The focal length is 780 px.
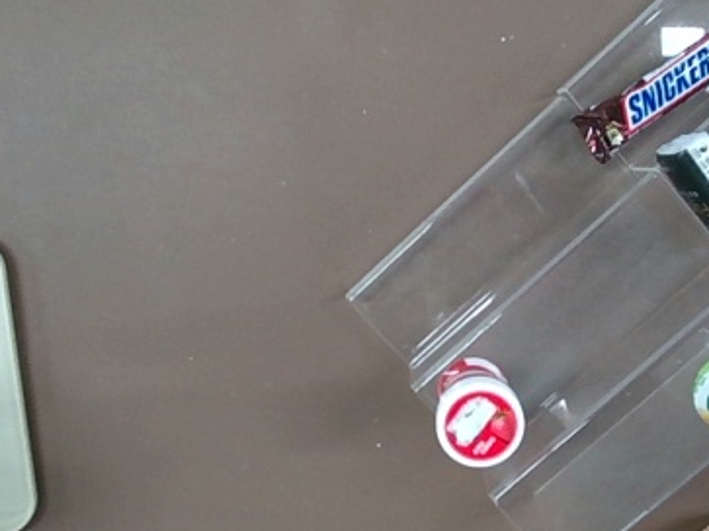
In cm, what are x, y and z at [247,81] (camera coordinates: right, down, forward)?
(-8.2, -14.2, 62.0)

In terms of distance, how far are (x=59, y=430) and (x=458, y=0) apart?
1.554 feet

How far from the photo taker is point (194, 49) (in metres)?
0.621

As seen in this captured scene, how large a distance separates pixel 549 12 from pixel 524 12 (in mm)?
19

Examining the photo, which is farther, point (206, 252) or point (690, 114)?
point (206, 252)

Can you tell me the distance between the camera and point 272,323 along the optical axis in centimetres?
63.9

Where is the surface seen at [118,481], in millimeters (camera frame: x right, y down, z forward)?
(-199, 183, 665)

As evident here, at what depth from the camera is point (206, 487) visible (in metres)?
0.657

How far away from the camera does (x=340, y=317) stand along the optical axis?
633 mm

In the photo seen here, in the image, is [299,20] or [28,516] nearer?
[299,20]

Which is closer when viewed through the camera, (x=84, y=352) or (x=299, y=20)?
(x=299, y=20)

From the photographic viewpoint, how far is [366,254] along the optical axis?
2.051ft

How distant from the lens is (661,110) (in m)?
0.498

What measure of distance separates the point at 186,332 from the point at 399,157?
225 mm

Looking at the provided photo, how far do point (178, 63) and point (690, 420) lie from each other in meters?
0.465

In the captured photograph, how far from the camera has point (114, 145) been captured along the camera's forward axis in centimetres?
63.6

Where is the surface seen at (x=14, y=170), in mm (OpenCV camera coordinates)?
(-266, -73, 647)

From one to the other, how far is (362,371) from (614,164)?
0.259m

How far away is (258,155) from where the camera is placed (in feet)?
2.051

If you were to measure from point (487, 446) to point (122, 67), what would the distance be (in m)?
0.408

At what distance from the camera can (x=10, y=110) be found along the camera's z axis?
0.642 meters
